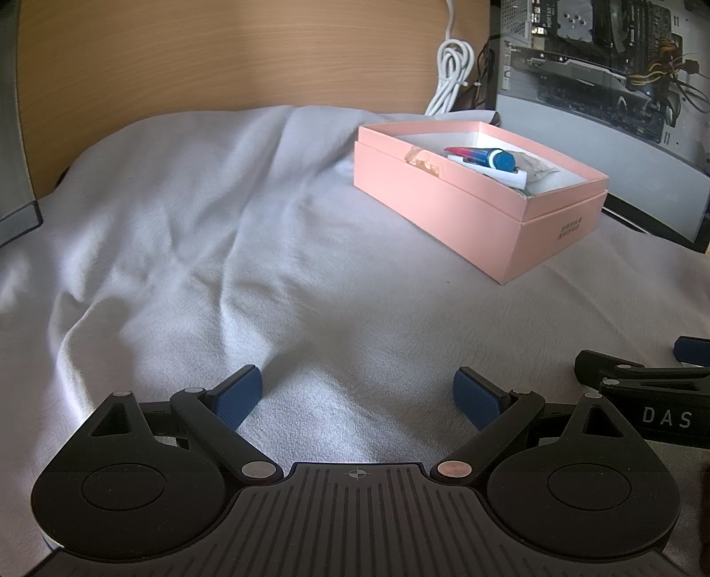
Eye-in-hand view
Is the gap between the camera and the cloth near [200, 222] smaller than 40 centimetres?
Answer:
Yes.
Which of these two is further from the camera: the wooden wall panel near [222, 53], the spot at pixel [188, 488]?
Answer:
The wooden wall panel near [222, 53].
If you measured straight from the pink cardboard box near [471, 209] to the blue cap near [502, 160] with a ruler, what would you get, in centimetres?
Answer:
About 8.7 centimetres.
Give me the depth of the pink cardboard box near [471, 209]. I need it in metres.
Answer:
About 0.222 metres.
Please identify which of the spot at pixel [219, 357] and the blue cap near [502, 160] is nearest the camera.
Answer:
The spot at pixel [219, 357].
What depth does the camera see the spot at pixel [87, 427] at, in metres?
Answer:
About 0.062 metres.
